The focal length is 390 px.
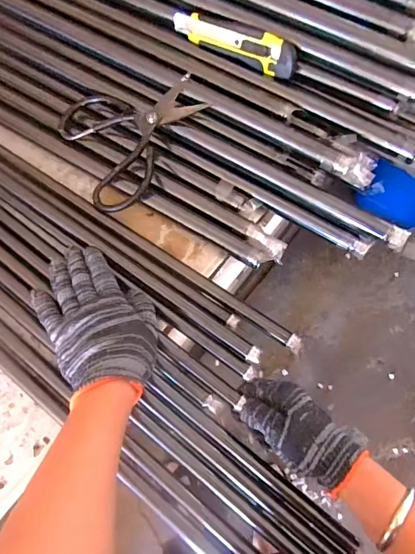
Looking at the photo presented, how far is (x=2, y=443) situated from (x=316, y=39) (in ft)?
1.834

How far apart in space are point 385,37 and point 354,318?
36.53 inches

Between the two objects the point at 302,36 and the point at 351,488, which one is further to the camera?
the point at 302,36

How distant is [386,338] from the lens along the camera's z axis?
1215 mm

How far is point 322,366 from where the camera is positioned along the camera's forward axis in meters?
1.210

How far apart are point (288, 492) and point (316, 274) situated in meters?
0.920

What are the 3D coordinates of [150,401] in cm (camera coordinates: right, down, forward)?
(-5.8, 12.8, 40.2)

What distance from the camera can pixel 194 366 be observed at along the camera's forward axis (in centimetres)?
41.7

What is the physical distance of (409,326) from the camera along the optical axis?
122.5cm

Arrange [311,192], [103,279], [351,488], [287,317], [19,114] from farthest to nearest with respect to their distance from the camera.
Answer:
[287,317] > [19,114] > [311,192] > [103,279] > [351,488]

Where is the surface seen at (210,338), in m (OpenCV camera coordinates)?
(0.004, 0.066, 0.420)

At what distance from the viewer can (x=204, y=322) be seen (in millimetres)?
423

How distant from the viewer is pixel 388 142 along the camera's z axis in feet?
1.430

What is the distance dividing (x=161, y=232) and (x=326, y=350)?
90.3 centimetres

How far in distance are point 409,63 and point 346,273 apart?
2.849 ft

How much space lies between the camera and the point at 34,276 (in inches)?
17.49

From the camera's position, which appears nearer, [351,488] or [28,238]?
[351,488]

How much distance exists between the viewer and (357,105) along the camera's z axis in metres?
0.461

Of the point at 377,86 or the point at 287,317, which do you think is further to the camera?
the point at 287,317

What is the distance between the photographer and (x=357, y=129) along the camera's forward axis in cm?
44.1

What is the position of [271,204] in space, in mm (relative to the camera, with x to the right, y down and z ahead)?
(78, -88, 475)

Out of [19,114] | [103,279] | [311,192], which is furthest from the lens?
[19,114]

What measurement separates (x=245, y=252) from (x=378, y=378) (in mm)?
952
